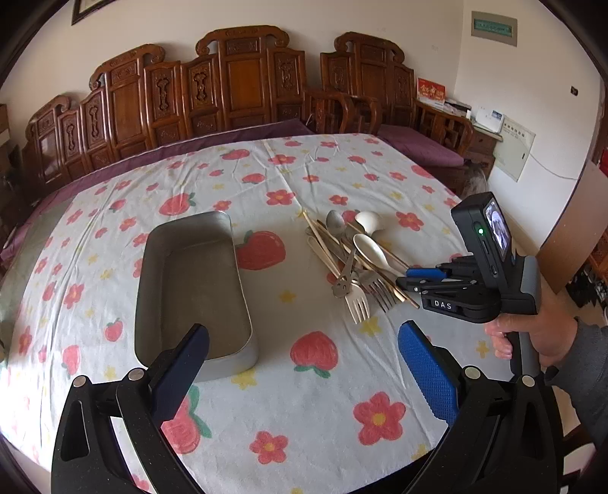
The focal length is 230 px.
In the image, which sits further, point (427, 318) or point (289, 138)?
point (289, 138)

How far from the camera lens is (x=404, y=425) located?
17.4 centimetres

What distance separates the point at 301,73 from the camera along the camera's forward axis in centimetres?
103.0

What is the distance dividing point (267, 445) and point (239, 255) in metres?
0.24

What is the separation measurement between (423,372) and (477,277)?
0.565ft

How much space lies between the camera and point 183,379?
8.0 cm

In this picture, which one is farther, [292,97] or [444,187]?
[292,97]

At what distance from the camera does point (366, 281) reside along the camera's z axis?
10.94 inches

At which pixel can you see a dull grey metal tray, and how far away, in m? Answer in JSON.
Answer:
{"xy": [150, 289], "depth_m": 0.242}

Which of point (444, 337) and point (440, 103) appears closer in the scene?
point (444, 337)

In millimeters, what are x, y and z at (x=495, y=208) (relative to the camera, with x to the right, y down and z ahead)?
(188, -49, 168)

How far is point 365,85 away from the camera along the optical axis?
1143mm

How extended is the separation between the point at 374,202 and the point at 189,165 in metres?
0.48

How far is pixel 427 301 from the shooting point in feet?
0.70

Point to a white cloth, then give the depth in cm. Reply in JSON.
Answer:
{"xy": [304, 399], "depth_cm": 19.8}

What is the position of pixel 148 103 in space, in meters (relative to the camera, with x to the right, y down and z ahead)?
(-0.857, -0.859, 0.858)

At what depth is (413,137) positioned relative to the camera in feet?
3.61

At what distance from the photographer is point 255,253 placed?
32.7 cm

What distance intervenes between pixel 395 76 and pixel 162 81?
4.732 feet
